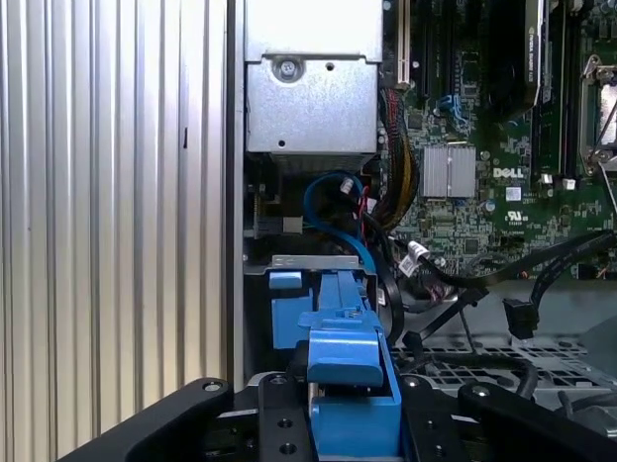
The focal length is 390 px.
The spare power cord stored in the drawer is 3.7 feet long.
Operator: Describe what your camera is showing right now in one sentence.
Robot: I'm looking down into an open computer with a green circuit board, a metal box, bundled cables and blue plastic parts, next to a ridged metallic surface on the left, with black gripper parts along the bottom edge.
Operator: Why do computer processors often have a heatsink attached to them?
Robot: A heatsink draws heat away from the processor so that it doesn't overheat.
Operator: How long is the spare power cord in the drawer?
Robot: 3.7 feet.
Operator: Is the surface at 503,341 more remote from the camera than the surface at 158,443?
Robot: yes
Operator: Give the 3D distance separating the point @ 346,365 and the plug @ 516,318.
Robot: 3.5 in
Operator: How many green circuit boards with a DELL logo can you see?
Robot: I can see one green circuit board with a DELL logo.
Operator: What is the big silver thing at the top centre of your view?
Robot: It's a metal box that looks like the computer's power supply.
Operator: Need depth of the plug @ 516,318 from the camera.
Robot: 6.1 in
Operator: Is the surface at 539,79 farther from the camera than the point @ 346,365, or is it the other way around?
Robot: the surface at 539,79
